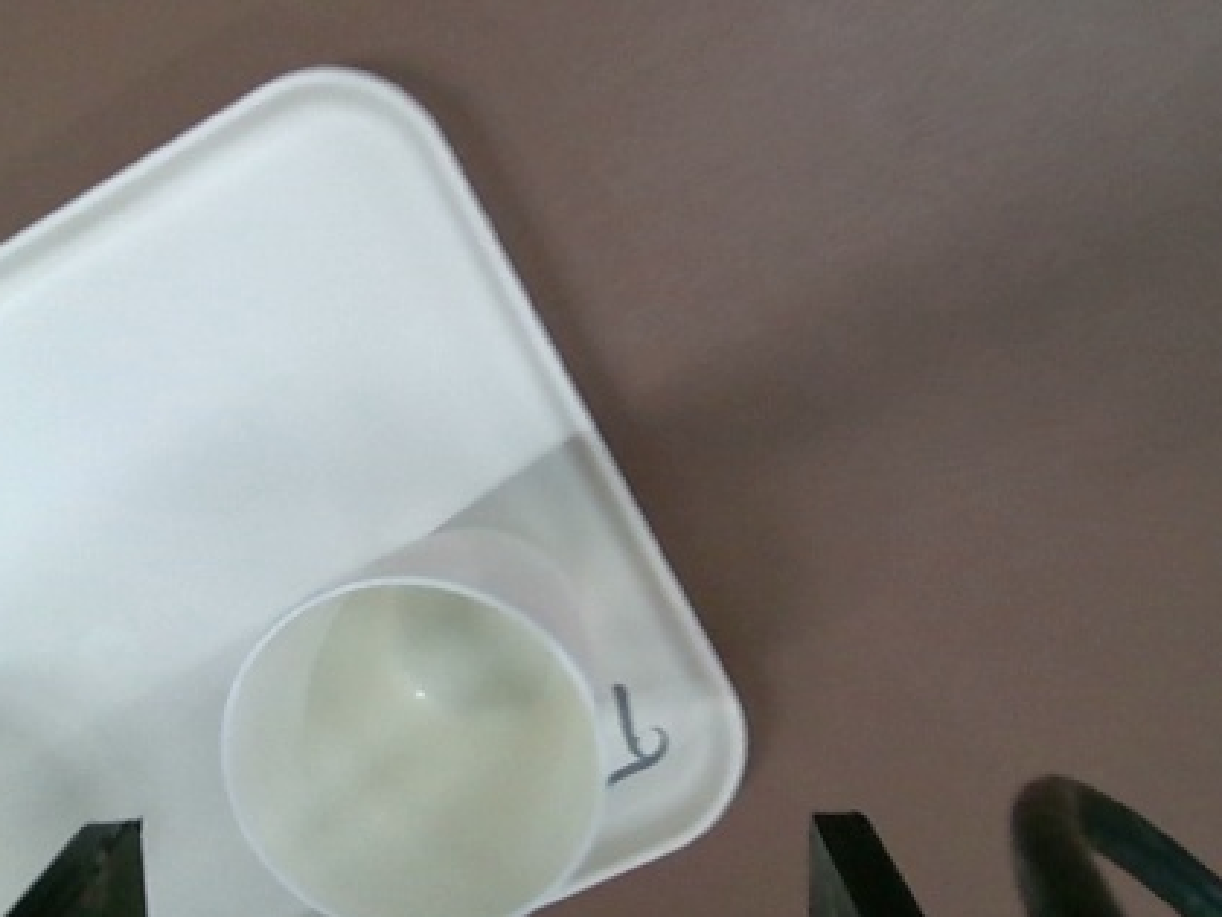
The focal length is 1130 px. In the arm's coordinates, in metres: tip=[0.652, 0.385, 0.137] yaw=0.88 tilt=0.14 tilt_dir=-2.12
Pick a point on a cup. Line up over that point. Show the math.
Cup: pixel (411, 752)
Spot straight below the gripper: (565, 601)
Error right in the image ≈ -0.044 m
Error up in the image ≈ -0.047 m
Image right, in the arm's axes = (cos(yaw), sin(yaw)) = (cos(0.88), sin(0.88)) = (0.637, 0.771)
Image up, in the arm's axes = (-sin(yaw), cos(yaw)) = (-0.771, 0.637)
Move = error right × image right + error up × image up = -0.044 × (0.637, 0.771) + (-0.047) × (-0.771, 0.637) = (0.008, -0.064) m
Goal = tip + move = (0.652, 0.385) + (0.008, -0.064) = (0.660, 0.321) m
Length of the move = √(0.008² + (-0.064)²) = 0.064 m
Lined up before the move (within 0.02 m)? 0.064 ≥ 0.02, so no
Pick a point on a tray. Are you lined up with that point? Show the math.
Tray: pixel (263, 362)
Spot straight below the gripper: (565, 601)
Error right in the image ≈ -0.081 m
Error up in the image ≈ 0.059 m
Image right, in the arm's axes = (cos(yaw), sin(yaw)) = (cos(0.88), sin(0.88)) = (0.637, 0.771)
Image up, in the arm's axes = (-sin(yaw), cos(yaw)) = (-0.771, 0.637)
Move = error right × image right + error up × image up = -0.081 × (0.637, 0.771) + 0.059 × (-0.771, 0.637) = (-0.097, -0.025) m
Goal = tip + move = (0.652, 0.385) + (-0.097, -0.025) = (0.555, 0.360) m
Length of the move = √((-0.097)² + (-0.025)²) = 0.100 m
Lined up (within 0.02 m)? 0.100 ≥ 0.02, so no
